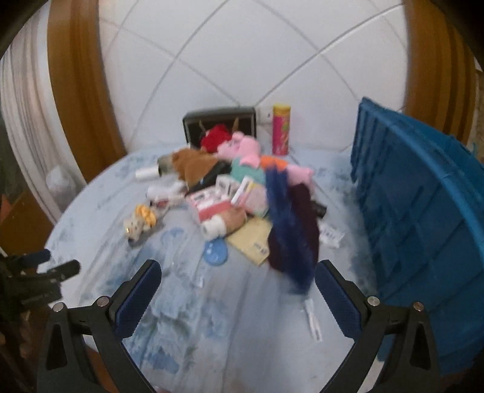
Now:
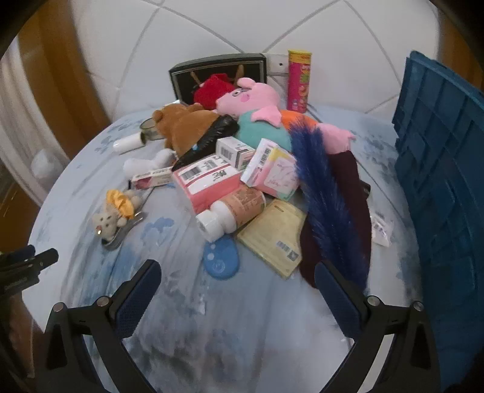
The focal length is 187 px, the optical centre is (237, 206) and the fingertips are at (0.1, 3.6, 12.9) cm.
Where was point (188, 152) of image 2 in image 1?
[197, 184]
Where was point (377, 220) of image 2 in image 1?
[329, 230]
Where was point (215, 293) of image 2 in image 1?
[210, 275]
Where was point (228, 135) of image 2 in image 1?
[224, 173]
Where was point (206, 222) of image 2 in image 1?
[208, 228]
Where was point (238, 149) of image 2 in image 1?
[230, 183]
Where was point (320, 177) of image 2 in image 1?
[281, 202]
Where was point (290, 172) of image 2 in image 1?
[263, 198]
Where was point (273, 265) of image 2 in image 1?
[250, 258]
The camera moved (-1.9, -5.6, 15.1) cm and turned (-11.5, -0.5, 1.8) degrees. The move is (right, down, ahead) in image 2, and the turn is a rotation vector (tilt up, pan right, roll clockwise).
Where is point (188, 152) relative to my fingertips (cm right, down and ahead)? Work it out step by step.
Match in image 1: (197, 184)
Lens distortion: small
With the camera's turn undone = (197, 184) rotated by (11.5, 0.5, -1.8) degrees = (196, 146)
Shift in x = 196 - 188 = 8 px, too small to triangulate
Depth by eye ~ 32.2 cm
Right of the camera ~ -8.9 cm
Down from the camera ~ -9.7 cm
Offset = (right, down, depth) - fingertips = (-8.9, -9.7, 32.2) - (0.1, 3.6, 12.9) = (-9.0, -13.3, 19.3) cm
Between the fingers? no
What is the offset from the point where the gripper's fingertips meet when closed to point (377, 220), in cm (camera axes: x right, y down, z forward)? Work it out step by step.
Match in image 1: (329, 230)
Lens distortion: too large to triangulate
Depth by eye ~ 25.2 cm
Right of the camera ~ 23.8 cm
Down from the camera ~ 2.4 cm
Offset = (right, down, depth) - fingertips = (23.8, 2.4, 25.2) - (0.1, 3.6, 12.9) = (23.7, -1.2, 12.3) cm
Between the fingers? no
